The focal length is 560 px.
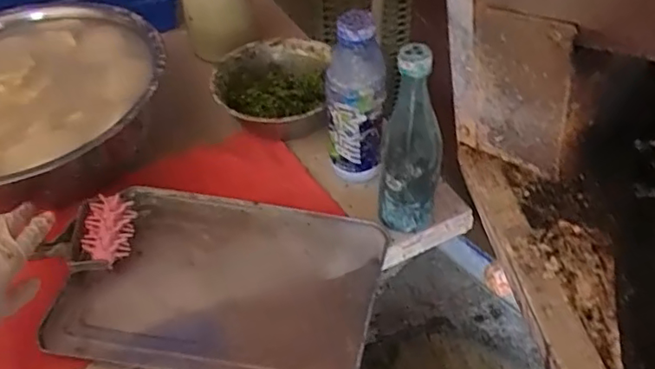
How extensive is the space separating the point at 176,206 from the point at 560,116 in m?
0.45

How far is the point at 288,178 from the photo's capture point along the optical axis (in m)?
0.76

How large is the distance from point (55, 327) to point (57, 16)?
483 millimetres

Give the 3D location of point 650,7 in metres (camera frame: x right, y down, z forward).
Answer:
(0.227, -0.124, 0.409)

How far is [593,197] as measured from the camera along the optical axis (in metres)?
0.56

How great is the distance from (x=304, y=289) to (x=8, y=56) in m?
0.55

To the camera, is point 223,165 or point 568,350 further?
point 223,165

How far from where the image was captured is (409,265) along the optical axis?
0.94 metres

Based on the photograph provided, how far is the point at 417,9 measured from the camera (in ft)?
5.11

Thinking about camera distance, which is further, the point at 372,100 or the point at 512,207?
the point at 372,100

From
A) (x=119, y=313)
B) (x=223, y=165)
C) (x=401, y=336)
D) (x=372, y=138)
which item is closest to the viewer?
(x=119, y=313)

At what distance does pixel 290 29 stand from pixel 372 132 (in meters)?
0.39

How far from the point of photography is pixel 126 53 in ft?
2.53

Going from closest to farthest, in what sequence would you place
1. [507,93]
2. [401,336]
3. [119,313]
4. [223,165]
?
1. [507,93]
2. [119,313]
3. [223,165]
4. [401,336]

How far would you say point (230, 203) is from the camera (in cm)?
69.8

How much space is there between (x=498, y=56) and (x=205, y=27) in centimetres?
55.9

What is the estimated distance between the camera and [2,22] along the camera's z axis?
82.6 centimetres

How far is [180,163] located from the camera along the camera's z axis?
78.7cm

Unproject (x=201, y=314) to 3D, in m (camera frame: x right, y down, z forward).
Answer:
(-0.136, 0.140, 0.595)

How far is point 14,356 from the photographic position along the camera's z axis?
571 mm

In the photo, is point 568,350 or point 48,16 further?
point 48,16

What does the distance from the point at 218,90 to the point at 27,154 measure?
265mm

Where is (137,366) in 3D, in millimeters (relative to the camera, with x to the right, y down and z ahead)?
(-194, 186, 562)
